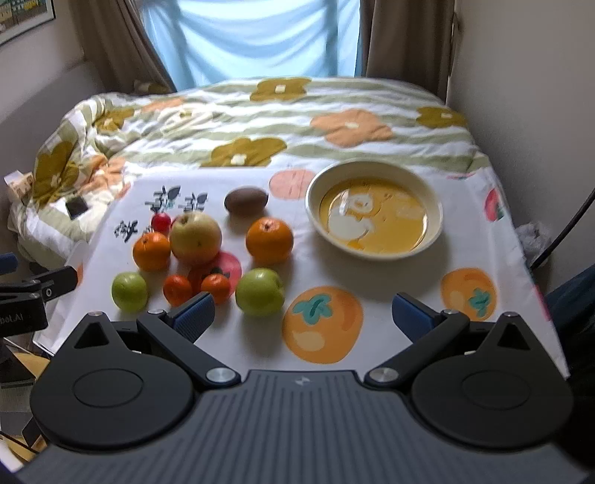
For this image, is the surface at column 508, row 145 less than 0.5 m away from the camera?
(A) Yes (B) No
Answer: B
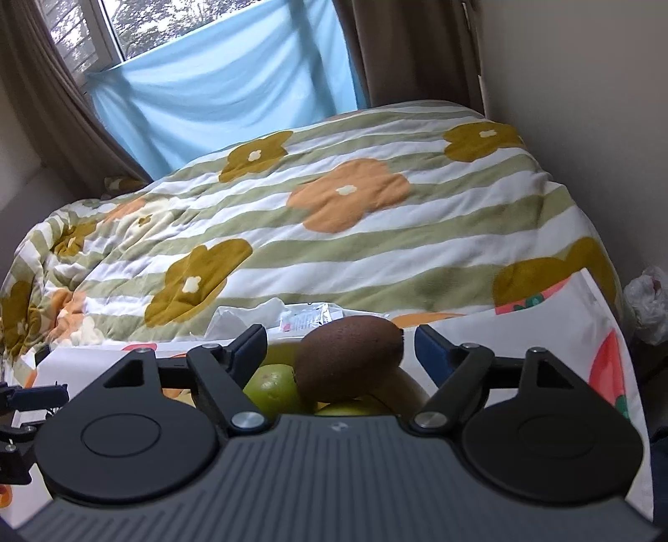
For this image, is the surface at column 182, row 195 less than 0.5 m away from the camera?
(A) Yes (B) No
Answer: B
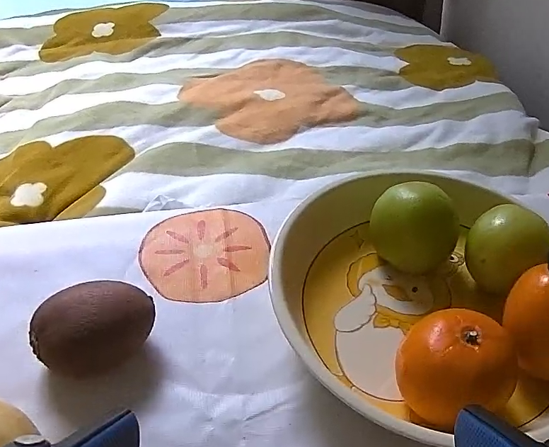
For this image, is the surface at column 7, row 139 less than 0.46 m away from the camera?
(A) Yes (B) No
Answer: B
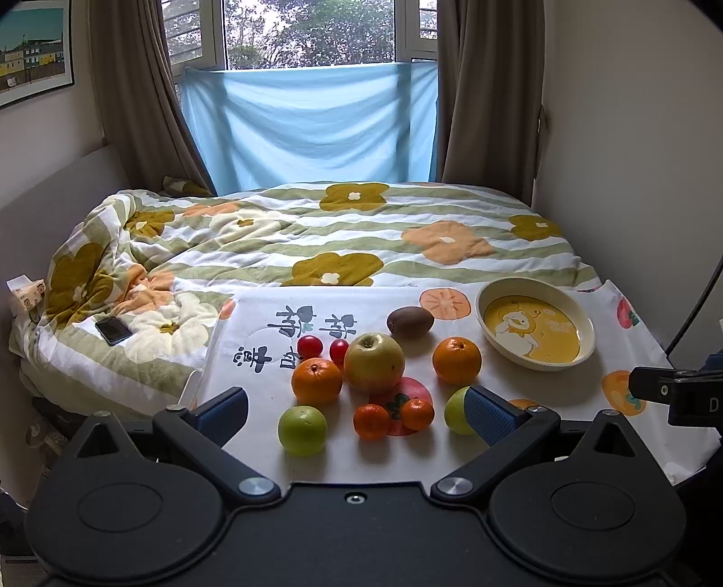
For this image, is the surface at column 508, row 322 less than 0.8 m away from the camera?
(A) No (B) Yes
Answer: B
